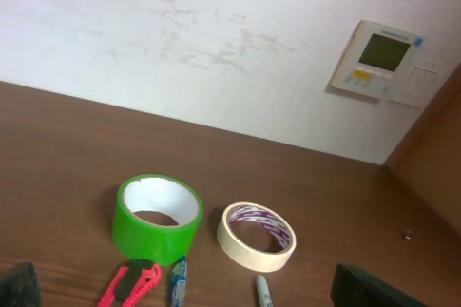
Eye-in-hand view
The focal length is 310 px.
Aligning the TCP with the white tape near (263, 261) requires a shift to the right.
Judging by eye, the white tape near (263, 261) is 0.331 m from the camera.
